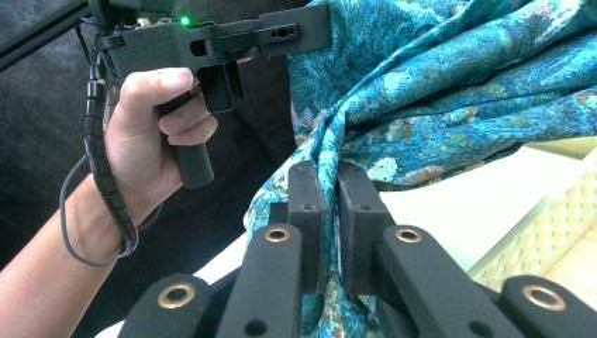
So how far away from us is the spot at <352, 217> in this picture?
(1) 20 mm
(2) 79 mm
(3) 40 mm
=> (2)
The cloth located at <423, 92> is how far from the spot at <401, 55>, in mm?
=> 19 mm
Calculate the distance from the spot at <262, 110> to the spot at <334, 59>.
(1) 463 mm
(2) 236 mm
(3) 120 mm
(4) 908 mm
=> (4)
How much greater is the camera distance to the spot at <262, 110> than to the spot at <334, 59>?
(1) 886 mm
(2) 462 mm
=> (1)
Camera-to-cloth located at <423, 92> range?
(1) 115 mm
(2) 53 mm
(3) 25 mm
=> (1)
How far does the camera sit from the spot at <401, 55>?
(1) 68 mm
(2) 122 mm
=> (2)
Compute the norm of the vector from the spot at <476, 269> to the spot at <204, 114>.
(1) 135 mm
(2) 198 mm
=> (2)
Judging from the image, how far is the spot at <352, 217> from the spot at <320, 218>, in mm?
=> 8 mm
